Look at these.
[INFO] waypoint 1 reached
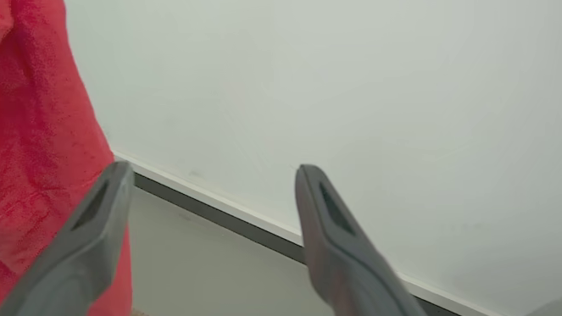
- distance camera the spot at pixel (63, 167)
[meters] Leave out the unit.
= 0.170
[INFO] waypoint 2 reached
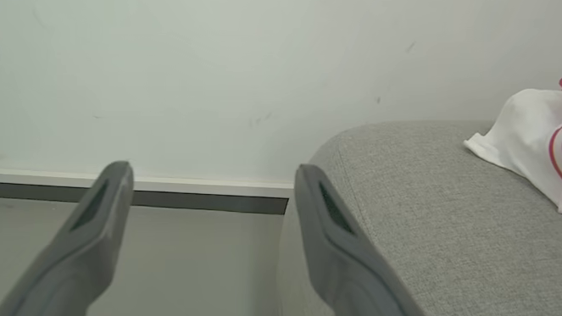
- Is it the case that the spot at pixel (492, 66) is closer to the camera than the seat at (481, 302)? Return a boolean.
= false
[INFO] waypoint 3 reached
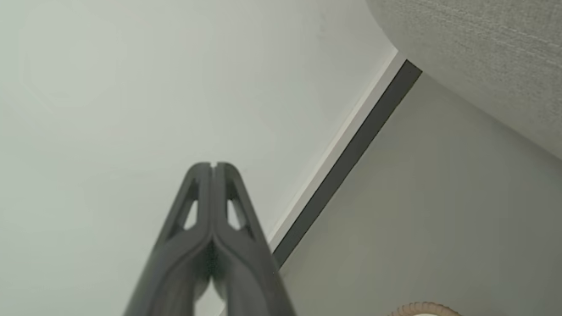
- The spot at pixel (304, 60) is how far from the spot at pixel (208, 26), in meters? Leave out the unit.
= 0.170
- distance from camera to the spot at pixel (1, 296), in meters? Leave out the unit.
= 0.779
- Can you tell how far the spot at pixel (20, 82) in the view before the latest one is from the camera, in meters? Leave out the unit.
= 0.653
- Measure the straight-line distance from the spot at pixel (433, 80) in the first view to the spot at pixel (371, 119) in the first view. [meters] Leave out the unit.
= 0.107
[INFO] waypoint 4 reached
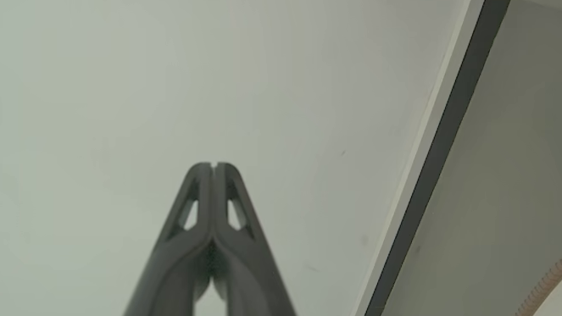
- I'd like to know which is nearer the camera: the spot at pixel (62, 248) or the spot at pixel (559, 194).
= spot at pixel (559, 194)
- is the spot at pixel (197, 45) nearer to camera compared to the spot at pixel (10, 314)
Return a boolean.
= true
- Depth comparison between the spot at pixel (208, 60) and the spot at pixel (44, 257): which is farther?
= spot at pixel (44, 257)
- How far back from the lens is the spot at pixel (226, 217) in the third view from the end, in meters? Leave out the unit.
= 0.814
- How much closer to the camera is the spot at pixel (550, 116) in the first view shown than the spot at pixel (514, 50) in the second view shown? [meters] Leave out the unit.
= 0.098
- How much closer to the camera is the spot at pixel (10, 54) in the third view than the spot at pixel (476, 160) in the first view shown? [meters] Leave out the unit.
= 0.094
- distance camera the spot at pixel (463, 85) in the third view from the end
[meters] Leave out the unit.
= 0.712
